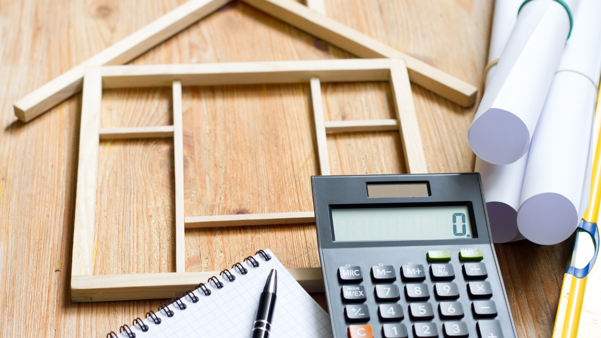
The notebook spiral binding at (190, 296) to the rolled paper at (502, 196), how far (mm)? 190
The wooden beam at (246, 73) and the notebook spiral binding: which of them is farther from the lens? wooden beam
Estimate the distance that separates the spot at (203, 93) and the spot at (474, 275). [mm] 236
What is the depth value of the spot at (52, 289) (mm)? 392
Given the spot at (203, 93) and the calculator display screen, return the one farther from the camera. spot at (203, 93)
